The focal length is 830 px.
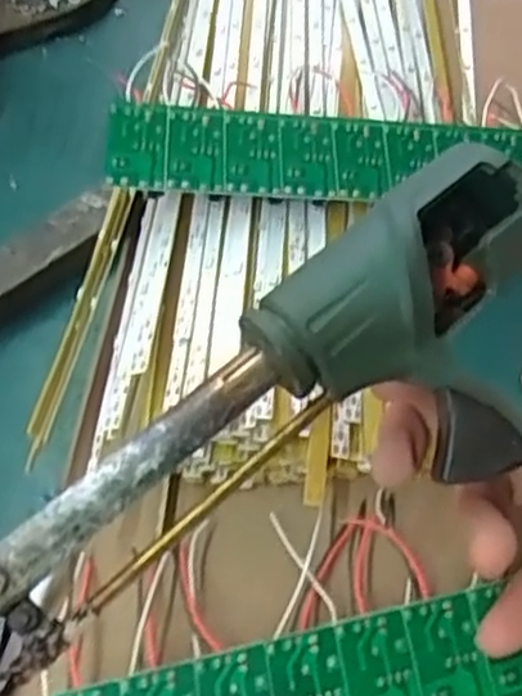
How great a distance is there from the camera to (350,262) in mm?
220

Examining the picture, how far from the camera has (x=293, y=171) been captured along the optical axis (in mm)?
303

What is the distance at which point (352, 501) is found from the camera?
29.5 centimetres

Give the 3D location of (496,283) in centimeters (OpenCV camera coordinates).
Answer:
(6.5, -1.8, 22.3)

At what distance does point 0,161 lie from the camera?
37.0cm

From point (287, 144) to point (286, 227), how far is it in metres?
0.032

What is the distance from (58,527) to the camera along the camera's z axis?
0.211 m

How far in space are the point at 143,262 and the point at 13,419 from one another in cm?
7.3

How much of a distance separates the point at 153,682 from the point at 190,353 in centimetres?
9.4

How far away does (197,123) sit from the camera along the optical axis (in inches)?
12.08

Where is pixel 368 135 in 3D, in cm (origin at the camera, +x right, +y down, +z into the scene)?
(4.1, -8.3, 31.5)

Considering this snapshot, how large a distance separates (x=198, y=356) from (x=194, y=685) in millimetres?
94

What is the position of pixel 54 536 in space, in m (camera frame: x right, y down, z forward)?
(-0.046, 0.041, 0.211)

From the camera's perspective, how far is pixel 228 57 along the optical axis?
34.6 cm

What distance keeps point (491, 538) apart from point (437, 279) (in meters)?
0.072

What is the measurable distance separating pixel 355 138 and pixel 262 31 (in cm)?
7.7

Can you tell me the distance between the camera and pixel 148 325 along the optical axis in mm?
286

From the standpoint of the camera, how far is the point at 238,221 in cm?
30.7
